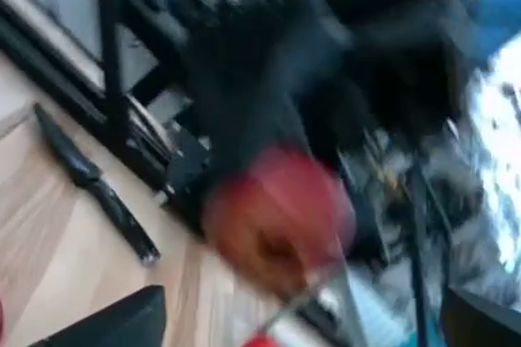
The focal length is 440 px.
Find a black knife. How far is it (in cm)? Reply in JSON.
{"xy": [83, 172], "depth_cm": 43.4}
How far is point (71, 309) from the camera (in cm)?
34.1
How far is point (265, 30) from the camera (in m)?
0.164
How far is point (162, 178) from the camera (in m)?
0.550
